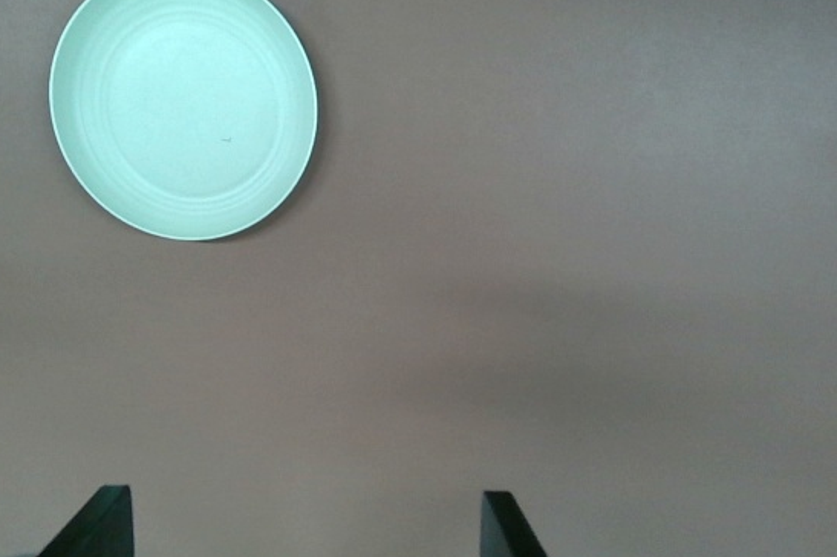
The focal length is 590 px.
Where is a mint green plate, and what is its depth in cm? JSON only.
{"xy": [182, 91], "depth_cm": 51.8}
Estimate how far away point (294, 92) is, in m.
0.511
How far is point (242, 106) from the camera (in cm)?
52.0
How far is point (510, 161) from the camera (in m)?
0.541
